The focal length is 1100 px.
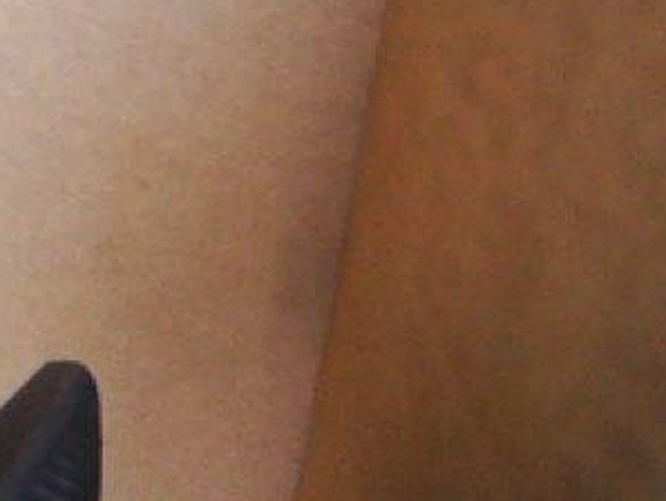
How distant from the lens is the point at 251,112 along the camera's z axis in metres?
0.153

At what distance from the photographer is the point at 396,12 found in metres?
0.141

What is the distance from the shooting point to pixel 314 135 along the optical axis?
0.506 feet

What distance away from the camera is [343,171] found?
6.15 inches

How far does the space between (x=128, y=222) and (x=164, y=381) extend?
25 millimetres

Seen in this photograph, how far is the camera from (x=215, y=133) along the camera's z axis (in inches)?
6.06

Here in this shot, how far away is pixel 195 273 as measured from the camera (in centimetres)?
16.1

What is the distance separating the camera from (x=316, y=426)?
16.2cm

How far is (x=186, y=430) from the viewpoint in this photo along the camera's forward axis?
0.555 ft

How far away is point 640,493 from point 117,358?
0.346ft

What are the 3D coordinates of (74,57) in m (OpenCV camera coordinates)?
(-0.036, -0.027, 0.150)

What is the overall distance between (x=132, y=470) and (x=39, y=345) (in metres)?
0.024

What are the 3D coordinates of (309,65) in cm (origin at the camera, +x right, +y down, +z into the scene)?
(-0.3, -2.6, 15.1)

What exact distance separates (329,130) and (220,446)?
0.170ft

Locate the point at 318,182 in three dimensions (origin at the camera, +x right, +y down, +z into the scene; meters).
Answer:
(-0.002, -0.010, 0.157)

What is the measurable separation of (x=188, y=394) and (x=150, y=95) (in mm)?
46

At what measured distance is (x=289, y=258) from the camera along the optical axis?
160 mm
